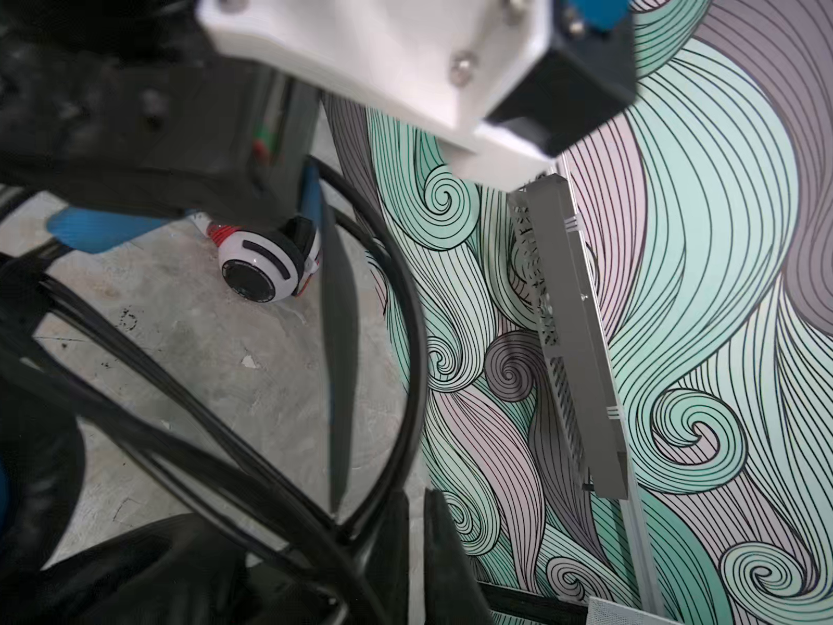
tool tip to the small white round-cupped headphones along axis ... 13.2 in
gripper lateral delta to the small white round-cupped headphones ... left by 6.7 in
